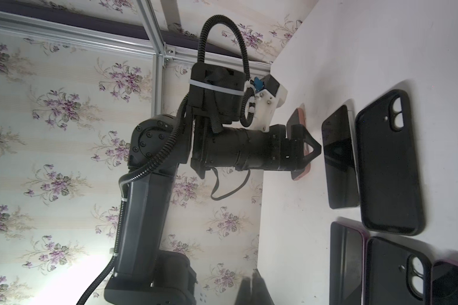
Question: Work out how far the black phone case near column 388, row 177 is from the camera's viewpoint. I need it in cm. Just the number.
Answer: 23.2

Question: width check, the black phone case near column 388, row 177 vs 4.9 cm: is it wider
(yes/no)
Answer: yes

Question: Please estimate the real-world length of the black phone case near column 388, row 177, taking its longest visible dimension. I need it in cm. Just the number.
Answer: 15.4

